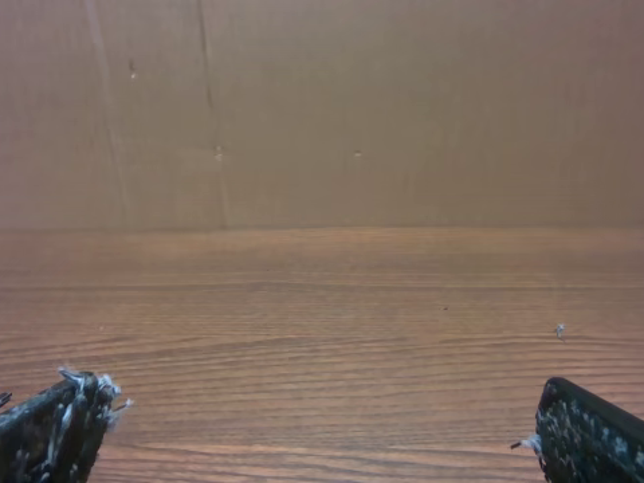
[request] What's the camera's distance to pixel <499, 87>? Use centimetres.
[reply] 54.9 cm.
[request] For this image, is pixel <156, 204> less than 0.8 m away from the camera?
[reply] Yes.
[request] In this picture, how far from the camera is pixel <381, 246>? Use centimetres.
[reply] 58.0 cm.
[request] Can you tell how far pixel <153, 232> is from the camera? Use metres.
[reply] 0.648 m.
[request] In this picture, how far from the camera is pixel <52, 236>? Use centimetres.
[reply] 64.5 cm.
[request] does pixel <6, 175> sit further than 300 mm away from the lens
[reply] Yes.
